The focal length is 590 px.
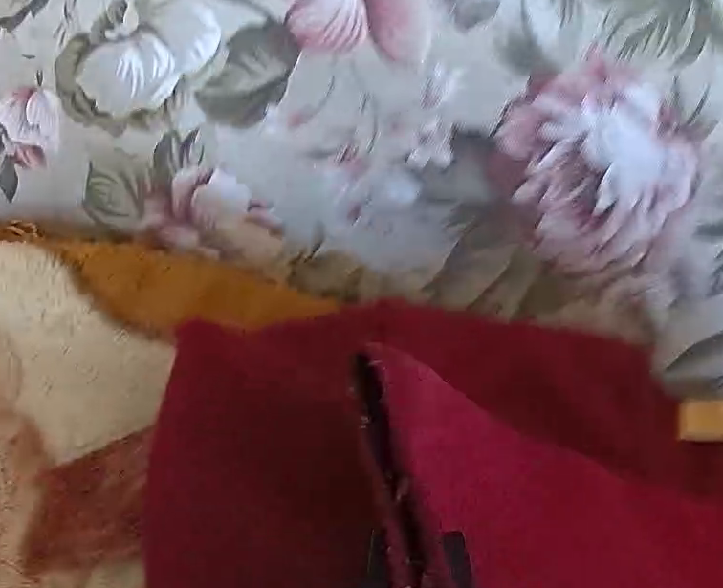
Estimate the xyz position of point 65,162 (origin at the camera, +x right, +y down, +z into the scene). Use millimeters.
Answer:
(-119, -58, 215)

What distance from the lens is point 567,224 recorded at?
0.681 ft

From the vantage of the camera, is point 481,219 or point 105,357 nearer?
point 105,357

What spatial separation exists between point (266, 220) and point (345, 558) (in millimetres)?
132

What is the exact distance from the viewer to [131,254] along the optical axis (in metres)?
0.204

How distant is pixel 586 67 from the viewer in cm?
18.9

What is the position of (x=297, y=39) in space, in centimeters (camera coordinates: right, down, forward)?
(-2.3, -9.0, 19.3)

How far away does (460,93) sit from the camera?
195 mm

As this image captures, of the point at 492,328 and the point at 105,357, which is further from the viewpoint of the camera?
the point at 492,328

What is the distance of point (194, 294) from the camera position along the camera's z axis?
20.7 centimetres

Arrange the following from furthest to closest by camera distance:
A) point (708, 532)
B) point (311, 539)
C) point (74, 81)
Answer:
point (74, 81) → point (708, 532) → point (311, 539)

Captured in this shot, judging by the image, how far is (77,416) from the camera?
0.530 feet

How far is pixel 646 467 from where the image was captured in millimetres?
192

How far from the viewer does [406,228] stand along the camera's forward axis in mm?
216

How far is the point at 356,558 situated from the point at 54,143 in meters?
0.194

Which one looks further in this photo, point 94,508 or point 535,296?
point 535,296

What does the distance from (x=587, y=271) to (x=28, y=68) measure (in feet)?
0.771

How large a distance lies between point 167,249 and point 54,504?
4.59 inches

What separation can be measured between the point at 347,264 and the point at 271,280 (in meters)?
0.030

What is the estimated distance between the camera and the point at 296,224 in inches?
8.65

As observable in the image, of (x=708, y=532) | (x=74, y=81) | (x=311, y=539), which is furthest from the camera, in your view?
(x=74, y=81)

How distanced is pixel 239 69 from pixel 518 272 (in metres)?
0.127

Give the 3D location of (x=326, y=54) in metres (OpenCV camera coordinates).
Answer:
(-0.013, -0.084, 0.194)
